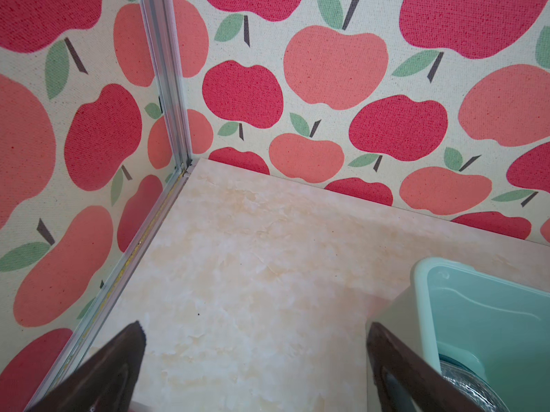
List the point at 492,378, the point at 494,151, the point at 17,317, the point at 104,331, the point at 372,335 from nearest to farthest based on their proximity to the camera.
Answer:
the point at 372,335 < the point at 17,317 < the point at 104,331 < the point at 492,378 < the point at 494,151

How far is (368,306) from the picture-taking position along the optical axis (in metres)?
0.466

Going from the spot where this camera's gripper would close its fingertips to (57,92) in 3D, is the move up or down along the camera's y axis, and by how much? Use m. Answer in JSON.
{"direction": "up", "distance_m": 0.184}

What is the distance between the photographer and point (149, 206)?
1.803ft

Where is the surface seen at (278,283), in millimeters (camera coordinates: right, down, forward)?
(5, 142, 460)

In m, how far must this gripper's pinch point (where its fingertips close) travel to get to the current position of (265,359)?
0.342

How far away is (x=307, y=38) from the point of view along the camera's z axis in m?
0.419

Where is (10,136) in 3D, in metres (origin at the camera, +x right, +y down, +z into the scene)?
(-0.291, -0.072, 0.227)

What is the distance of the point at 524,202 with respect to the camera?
0.588 metres

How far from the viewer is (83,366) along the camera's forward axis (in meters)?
0.065

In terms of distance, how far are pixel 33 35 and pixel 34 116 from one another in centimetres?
8.1

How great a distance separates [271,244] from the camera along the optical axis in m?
0.511

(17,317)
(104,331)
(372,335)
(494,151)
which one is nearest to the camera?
(372,335)

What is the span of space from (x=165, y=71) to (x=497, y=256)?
0.853m

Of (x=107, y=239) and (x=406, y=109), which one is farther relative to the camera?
(x=406, y=109)

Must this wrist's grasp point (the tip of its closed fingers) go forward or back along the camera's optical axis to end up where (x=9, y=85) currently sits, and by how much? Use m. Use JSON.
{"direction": "forward", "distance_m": 0.121}

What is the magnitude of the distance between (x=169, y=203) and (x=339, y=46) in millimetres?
471

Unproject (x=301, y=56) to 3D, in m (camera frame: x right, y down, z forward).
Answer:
(0.049, -0.266, 0.440)

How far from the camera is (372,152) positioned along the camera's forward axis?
55.9cm

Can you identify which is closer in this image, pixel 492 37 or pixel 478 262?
pixel 492 37

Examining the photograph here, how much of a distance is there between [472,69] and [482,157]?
0.193 meters

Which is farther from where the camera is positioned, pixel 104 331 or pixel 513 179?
pixel 513 179

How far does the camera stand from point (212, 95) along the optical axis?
517 millimetres

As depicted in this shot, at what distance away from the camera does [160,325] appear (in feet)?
1.257

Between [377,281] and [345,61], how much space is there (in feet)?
1.343

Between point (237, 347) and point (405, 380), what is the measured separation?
1.205ft

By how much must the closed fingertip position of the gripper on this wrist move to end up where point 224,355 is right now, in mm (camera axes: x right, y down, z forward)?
(-74, 179, 280)
